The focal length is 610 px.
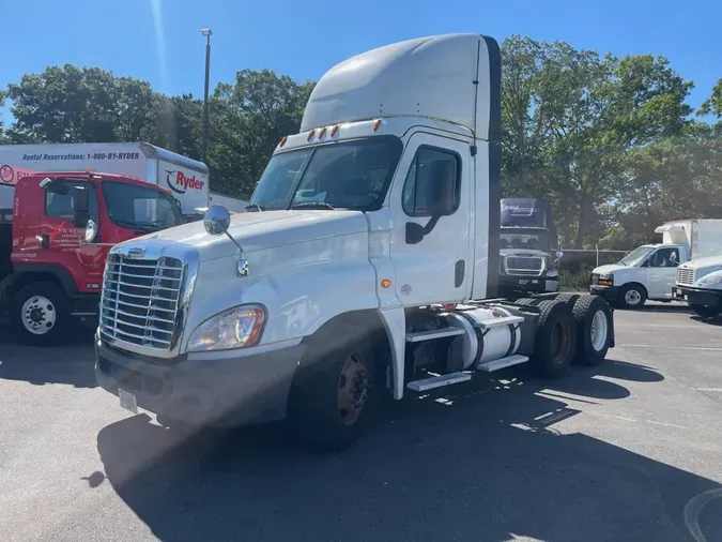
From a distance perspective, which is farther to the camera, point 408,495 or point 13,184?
point 13,184

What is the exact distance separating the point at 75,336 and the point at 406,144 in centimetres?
736

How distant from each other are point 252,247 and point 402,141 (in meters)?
1.93

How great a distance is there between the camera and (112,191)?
31.0 feet

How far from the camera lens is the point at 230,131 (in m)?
37.5

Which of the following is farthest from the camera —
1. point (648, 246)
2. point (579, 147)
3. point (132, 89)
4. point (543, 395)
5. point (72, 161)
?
point (132, 89)

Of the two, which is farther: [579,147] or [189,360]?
[579,147]

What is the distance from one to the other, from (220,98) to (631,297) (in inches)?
1103

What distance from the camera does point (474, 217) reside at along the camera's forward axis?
6590 mm

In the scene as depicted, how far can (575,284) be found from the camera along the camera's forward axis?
24578 millimetres

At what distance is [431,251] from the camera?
601cm

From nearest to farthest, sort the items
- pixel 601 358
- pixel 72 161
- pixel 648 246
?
pixel 601 358 < pixel 72 161 < pixel 648 246

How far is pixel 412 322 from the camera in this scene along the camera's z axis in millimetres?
6223

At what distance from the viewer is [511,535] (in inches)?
152

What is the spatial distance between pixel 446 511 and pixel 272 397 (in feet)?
4.83

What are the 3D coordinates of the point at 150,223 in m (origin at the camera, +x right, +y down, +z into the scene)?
(-3.38, -0.76, 9.79)

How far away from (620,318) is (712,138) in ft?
73.3

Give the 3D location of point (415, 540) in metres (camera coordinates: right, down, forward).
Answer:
(0.34, 1.66, 3.77)

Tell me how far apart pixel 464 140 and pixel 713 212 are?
111 ft

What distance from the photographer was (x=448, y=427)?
6.04 meters

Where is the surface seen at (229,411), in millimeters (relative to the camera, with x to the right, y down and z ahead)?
(-951, 1017, 4418)

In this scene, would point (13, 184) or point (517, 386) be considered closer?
point (517, 386)

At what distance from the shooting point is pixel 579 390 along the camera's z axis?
7.83m
